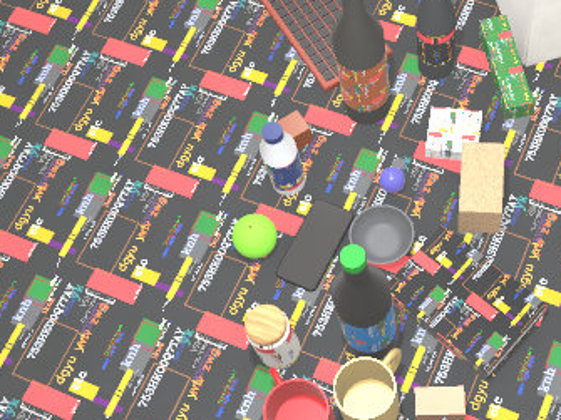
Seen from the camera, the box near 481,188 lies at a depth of 131 cm.
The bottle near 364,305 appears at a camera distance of 112 cm.
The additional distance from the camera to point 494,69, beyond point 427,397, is 23 cm.
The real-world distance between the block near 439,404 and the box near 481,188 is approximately 32 cm.
